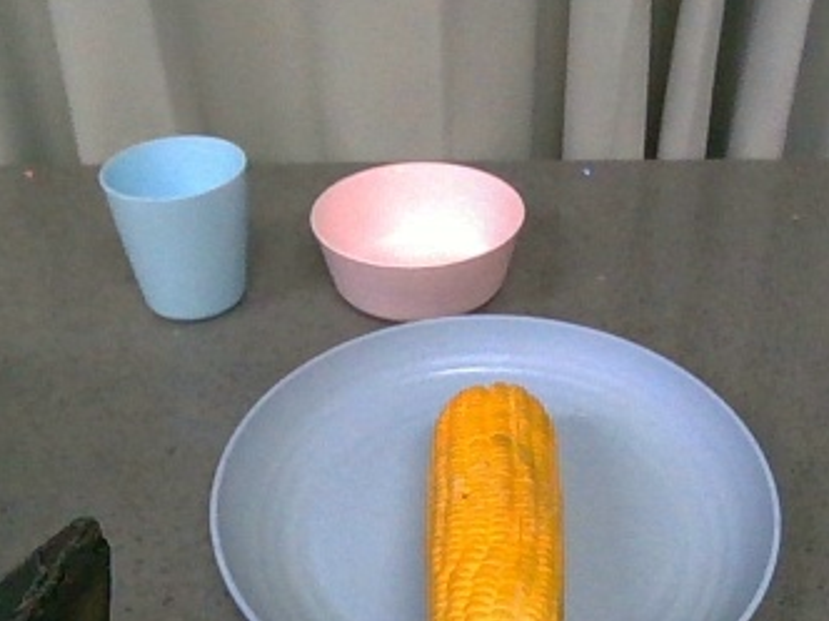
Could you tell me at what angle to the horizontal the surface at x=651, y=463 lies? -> about 19 deg
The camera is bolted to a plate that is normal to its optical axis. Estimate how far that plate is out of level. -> about 57 deg
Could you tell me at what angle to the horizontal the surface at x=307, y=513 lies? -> about 17 deg
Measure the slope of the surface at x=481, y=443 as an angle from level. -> about 12 deg
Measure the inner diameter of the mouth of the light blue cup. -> about 72 millimetres
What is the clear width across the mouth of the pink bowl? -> about 109 millimetres
